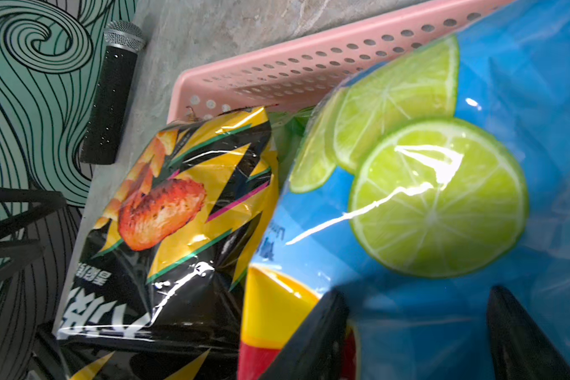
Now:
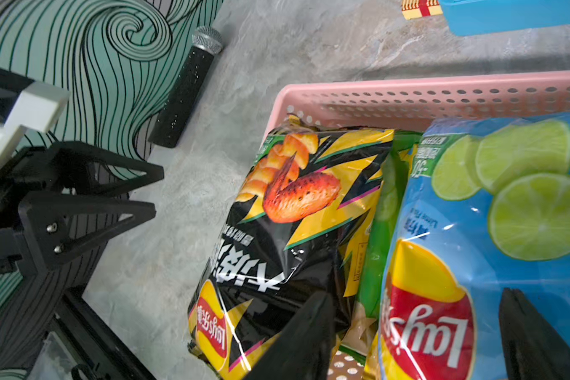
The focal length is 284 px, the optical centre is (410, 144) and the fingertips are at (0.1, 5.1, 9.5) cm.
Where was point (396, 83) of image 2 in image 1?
[293, 45]
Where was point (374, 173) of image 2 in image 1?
[254, 167]
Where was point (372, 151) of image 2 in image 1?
[246, 139]
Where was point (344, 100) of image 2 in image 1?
[251, 79]
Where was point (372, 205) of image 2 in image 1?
[264, 208]
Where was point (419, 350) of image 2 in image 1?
out of view
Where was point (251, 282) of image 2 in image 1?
[108, 331]
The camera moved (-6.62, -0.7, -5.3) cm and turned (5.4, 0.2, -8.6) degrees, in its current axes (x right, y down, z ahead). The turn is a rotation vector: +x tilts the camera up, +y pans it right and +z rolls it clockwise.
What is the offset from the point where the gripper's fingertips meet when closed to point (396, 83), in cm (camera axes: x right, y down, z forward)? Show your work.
In image 1: (293, 45)
Lens distortion: small
Without the rotation = (293, 45) rotated by (-5.4, -0.2, 8.6) degrees = (309, 58)
Shift in x = 309 - 396 = -87 px
Pixels from centre = 309 - 410 = -101 px
Depth = (focal length * move right - pixels from centre * move ahead) / shift = (284 * (-6.62) - (-101) * (-5.3)) / (-87) = (-1880.08 - 535.3) / (-87) = -2415.38 / (-87) = 27.8 cm
Right of the camera ~ -1.4 cm
Down from the camera ~ -5.6 cm
From the fingertips = (right, down, depth) - fingertips = (-1.4, -5.6, 27.8) - (0.1, 5.1, 9.5) = (-1.5, -10.7, 18.3) cm
Is that point where the fingertips would close? no
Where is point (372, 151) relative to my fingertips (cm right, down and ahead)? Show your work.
In image 1: (246, 139)
Lens distortion: small
Without the rotation = (246, 139) rotated by (-5.4, -0.2, 8.6) degrees = (245, 141)
Shift in x = 245 - 372 = -127 px
Pixels from centre = 245 - 410 = -165 px
Depth = (focal length * move right - pixels from centre * move ahead) / shift = (284 * (-6.62) - (-165) * (-5.3)) / (-127) = (-1880.08 - 874.5) / (-127) = -2754.58 / (-127) = 21.7 cm
Right of the camera = (x - centre x) * depth / focal length = (372 - 410) * 21.7 / 284 = -2.9 cm
Down from the camera = (y - centre y) * depth / focal length = (151 - 144) * 21.7 / 284 = 0.5 cm
From the fingertips = (right, down, depth) - fingertips = (-2.9, 0.5, 21.7) - (0.1, 5.1, 9.5) = (-3.0, -4.6, 12.2) cm
Is that point where the fingertips would close? no
